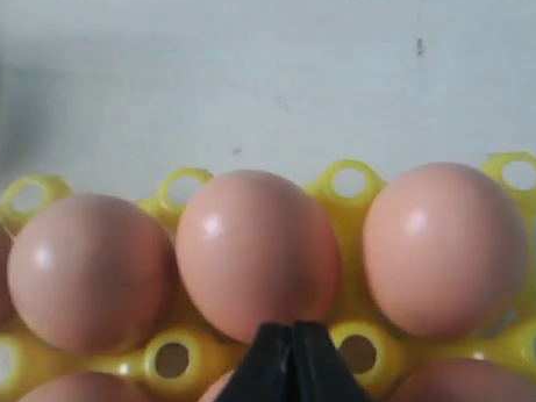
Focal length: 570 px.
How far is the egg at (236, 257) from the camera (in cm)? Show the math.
True size ≈ 3.9 cm
Opposite edges: (180, 276), (332, 227)
Size in pixels = √((332 - 180)² + (276 - 227)²) = 160 px
Distance from the camera = focal length × true size / size in pixels = 570 × 3.9 / 160 = 13.9 cm
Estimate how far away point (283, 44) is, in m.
0.233
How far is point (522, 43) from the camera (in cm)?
22.3
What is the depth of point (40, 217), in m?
0.145
